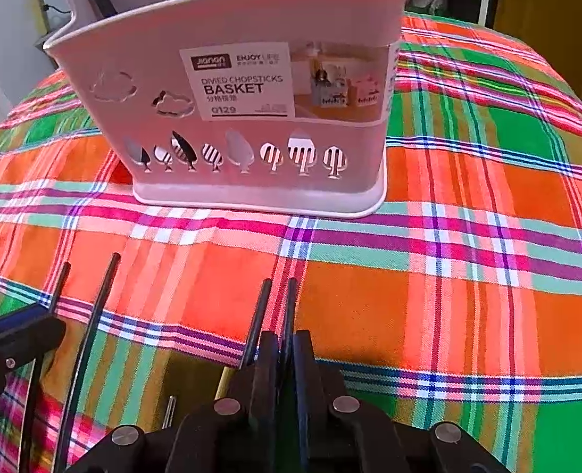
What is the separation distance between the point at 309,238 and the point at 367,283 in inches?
1.35

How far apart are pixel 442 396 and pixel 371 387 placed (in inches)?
1.14

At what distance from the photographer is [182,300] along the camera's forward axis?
0.139m

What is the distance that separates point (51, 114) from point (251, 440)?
0.369m

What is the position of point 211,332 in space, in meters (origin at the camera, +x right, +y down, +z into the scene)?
(-0.033, 0.040, 0.129)

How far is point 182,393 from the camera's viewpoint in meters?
0.115

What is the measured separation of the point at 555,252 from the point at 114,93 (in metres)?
0.222

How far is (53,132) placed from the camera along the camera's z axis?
0.789ft

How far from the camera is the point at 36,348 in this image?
0.117 metres

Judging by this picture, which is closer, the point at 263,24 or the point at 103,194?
the point at 263,24

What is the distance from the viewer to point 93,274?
152 millimetres

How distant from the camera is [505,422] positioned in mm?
92

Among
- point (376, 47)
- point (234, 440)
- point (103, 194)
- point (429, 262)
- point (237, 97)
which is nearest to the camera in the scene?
point (234, 440)

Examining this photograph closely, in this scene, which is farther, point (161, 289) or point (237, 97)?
point (161, 289)

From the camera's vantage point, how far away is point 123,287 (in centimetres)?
14.5

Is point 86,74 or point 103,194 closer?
point 86,74

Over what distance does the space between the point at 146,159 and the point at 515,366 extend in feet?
0.652

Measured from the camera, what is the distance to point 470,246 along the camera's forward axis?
138 millimetres

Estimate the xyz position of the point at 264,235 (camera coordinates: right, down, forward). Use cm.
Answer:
(-1.2, 0.0, 15.3)

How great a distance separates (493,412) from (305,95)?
14.0 cm

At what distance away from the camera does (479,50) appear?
0.249 meters

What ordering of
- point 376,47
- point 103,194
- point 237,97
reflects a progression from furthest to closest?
1. point 103,194
2. point 237,97
3. point 376,47

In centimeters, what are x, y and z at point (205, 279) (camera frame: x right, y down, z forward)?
(-3.9, 1.9, 14.4)
